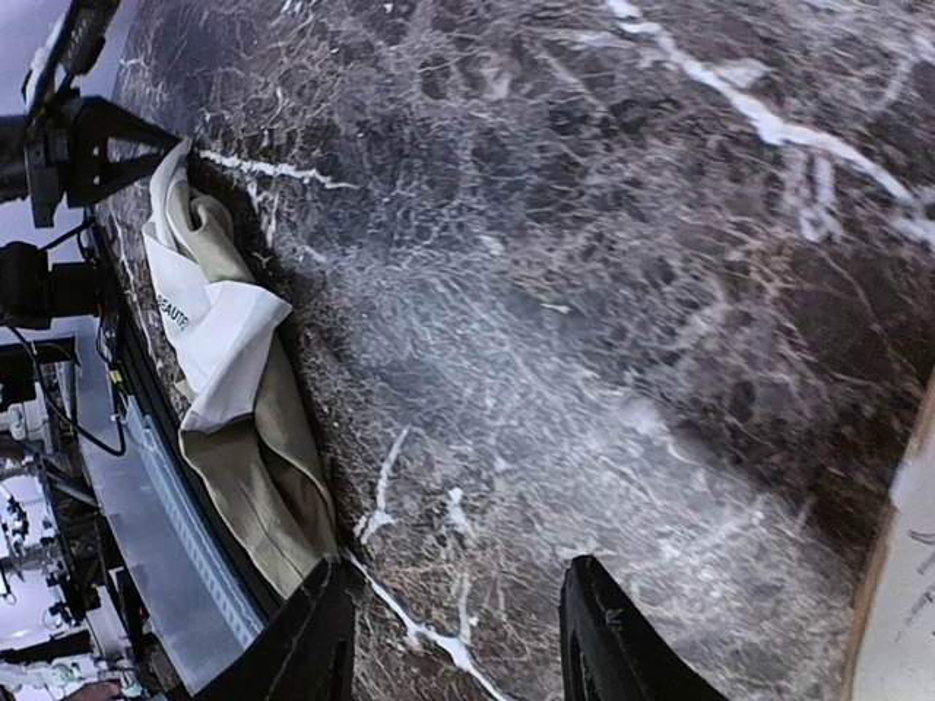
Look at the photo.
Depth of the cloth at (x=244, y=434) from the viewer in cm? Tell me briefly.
23.1 centimeters.

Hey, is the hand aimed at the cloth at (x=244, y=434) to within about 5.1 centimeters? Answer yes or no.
No

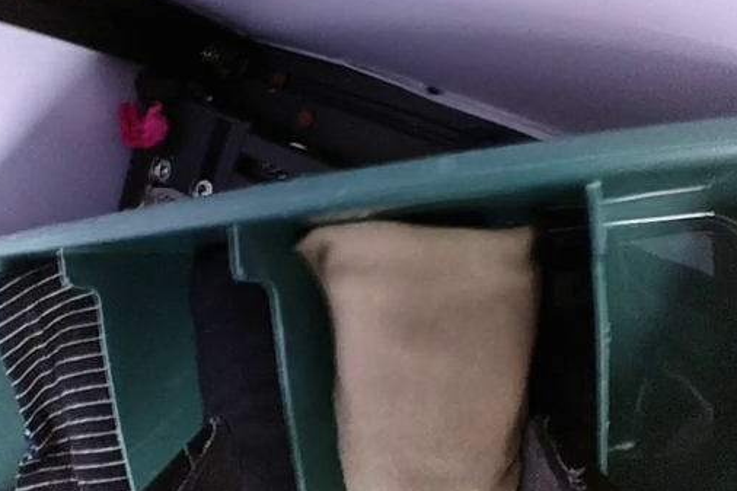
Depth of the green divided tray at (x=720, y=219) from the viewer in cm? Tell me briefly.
11.5 centimeters.

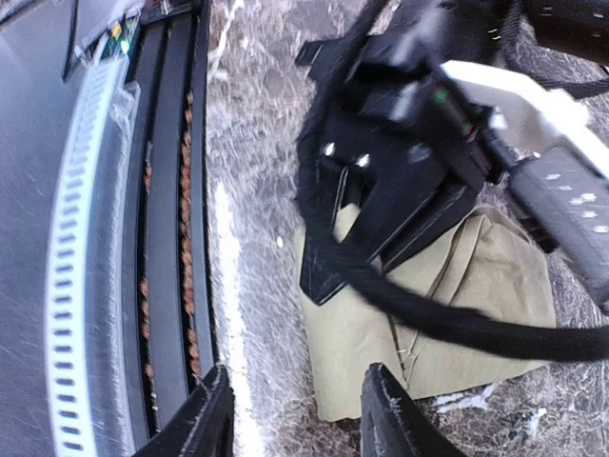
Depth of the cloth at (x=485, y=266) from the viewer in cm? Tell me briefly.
15.3 centimeters.

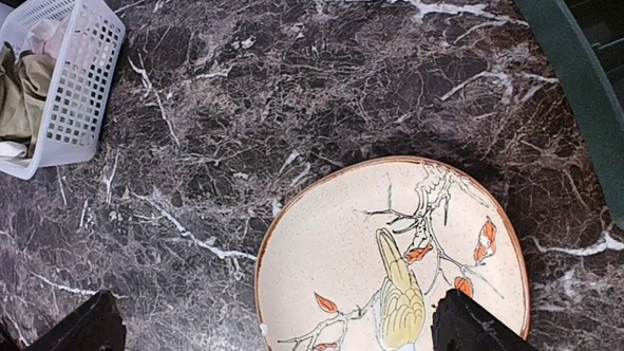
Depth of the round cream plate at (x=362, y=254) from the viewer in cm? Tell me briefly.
24.8 centimeters.

